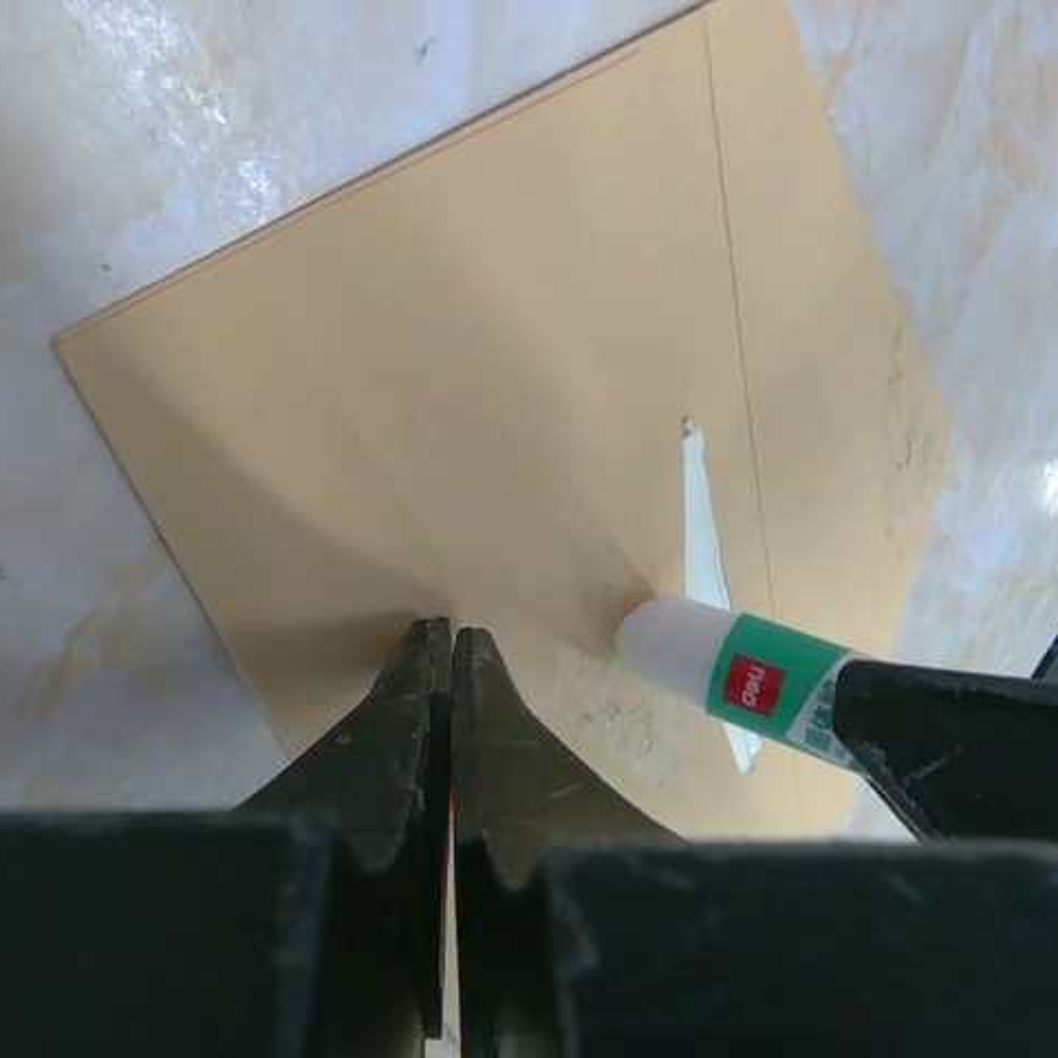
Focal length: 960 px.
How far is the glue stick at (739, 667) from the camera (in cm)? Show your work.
Real span ≈ 4.1 cm
Endpoints: (622, 623), (832, 703)
Apparent span = √((832 − 622)² + (703 − 623)²) = 225 px
Distance from the camera = focal length × real span ÷ apparent span = 960 × 4.1 ÷ 225 = 17.5 cm
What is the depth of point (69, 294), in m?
0.104
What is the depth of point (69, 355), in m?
0.106
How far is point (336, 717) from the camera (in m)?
0.145
